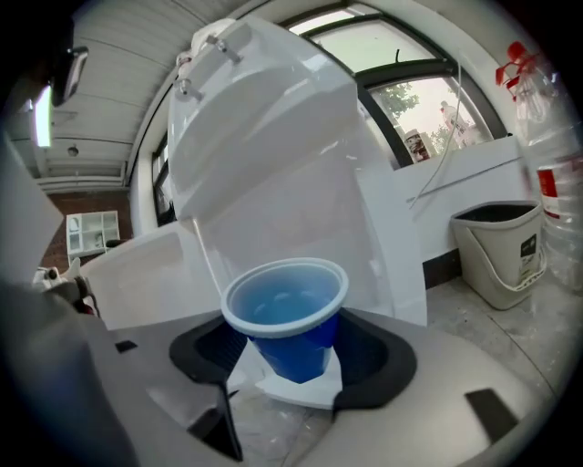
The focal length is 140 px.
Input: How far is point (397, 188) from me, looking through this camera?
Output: Roughly 0.101 metres.
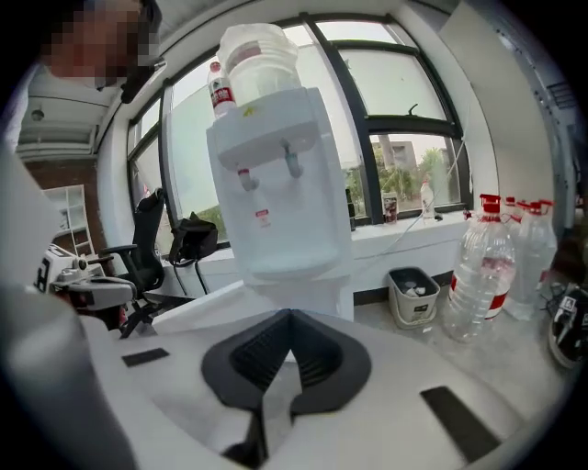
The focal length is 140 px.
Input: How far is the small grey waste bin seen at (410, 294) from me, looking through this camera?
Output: Roughly 0.449 metres.
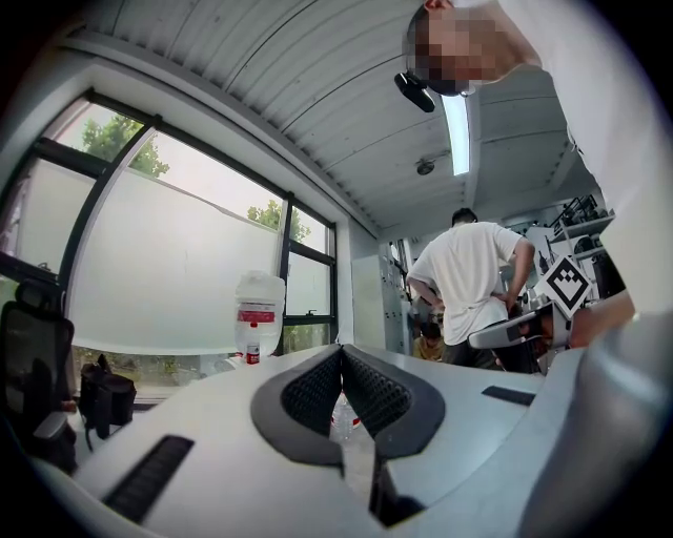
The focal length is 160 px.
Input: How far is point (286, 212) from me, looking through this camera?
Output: Roughly 1.749 metres.
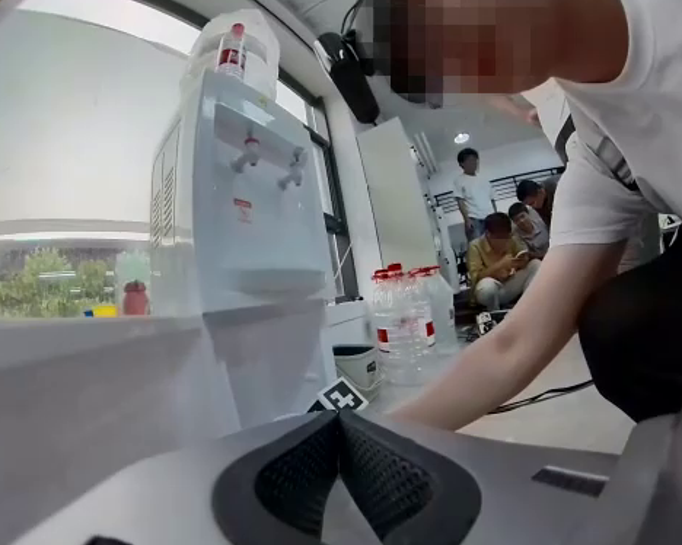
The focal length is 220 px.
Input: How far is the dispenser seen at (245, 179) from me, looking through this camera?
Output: Roughly 0.364 metres.
